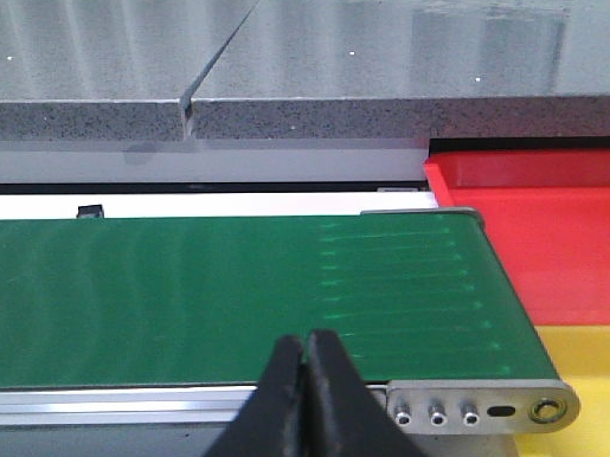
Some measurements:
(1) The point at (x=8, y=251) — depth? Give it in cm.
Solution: 35.2
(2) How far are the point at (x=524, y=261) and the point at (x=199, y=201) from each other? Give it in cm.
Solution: 29.2
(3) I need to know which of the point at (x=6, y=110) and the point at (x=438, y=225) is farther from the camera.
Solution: point at (x=6, y=110)
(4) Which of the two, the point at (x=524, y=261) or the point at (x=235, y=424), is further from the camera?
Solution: point at (x=524, y=261)
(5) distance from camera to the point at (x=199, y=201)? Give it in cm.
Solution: 55.5
